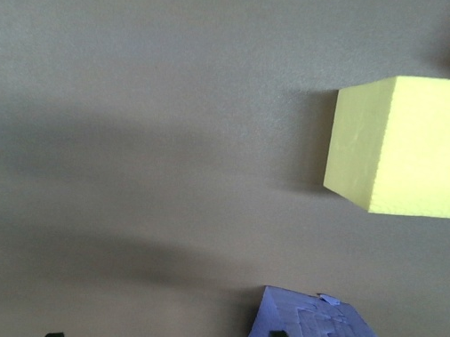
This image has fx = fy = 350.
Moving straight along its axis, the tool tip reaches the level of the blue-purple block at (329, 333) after 3 centimeters.
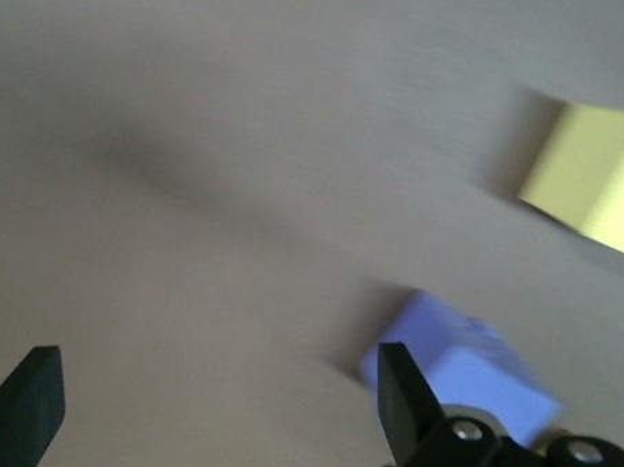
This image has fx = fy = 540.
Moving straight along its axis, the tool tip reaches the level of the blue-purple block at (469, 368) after 8 centimeters.
